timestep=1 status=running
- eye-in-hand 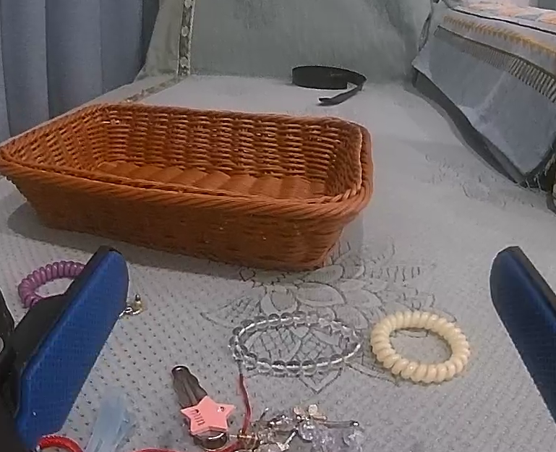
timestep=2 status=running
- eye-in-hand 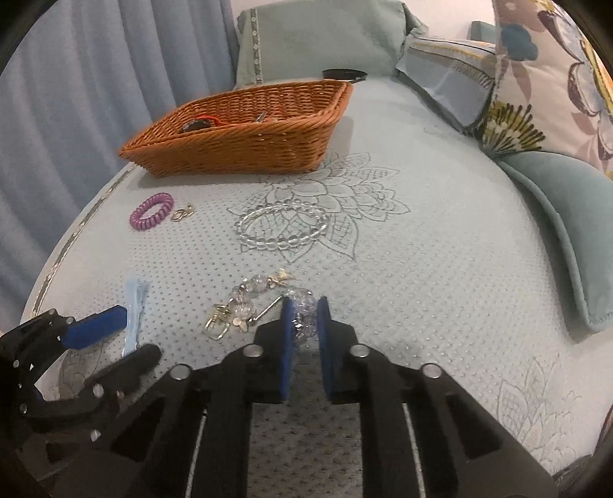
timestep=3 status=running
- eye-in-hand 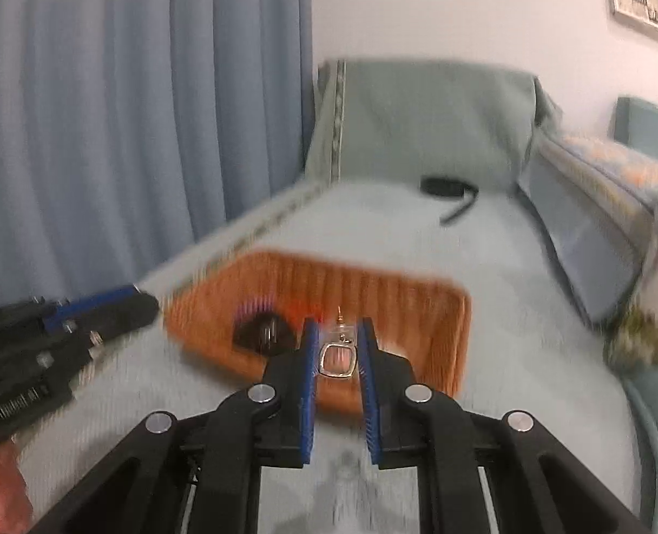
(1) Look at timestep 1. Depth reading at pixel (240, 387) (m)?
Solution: 0.214 m
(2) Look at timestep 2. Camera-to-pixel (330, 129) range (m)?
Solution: 0.175 m
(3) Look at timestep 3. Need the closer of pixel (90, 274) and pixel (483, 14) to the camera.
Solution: pixel (90, 274)
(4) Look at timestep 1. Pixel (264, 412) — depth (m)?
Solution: 0.200 m
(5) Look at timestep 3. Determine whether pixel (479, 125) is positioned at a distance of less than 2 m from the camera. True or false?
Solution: true
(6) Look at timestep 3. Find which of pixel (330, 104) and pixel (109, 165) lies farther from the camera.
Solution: pixel (330, 104)
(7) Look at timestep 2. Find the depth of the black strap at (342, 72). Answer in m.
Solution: 0.743 m
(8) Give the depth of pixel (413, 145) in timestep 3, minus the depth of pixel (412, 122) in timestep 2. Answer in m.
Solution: 0.708 m
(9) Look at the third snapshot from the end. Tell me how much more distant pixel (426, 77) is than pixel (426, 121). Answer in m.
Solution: 0.238 m
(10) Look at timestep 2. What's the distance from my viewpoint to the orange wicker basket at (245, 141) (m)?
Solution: 0.183 m
